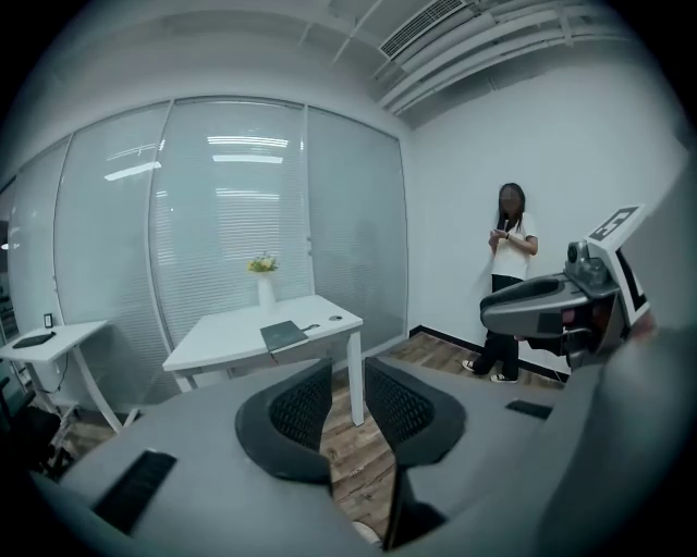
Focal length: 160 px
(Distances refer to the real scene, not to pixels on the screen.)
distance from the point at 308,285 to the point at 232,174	36.6 inches
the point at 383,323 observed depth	63.9 inches
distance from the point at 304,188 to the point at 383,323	55.7 inches
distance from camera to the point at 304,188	42.8 inches
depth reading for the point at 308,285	46.4 inches
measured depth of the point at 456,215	56.6 inches
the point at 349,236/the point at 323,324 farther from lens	the point at 349,236
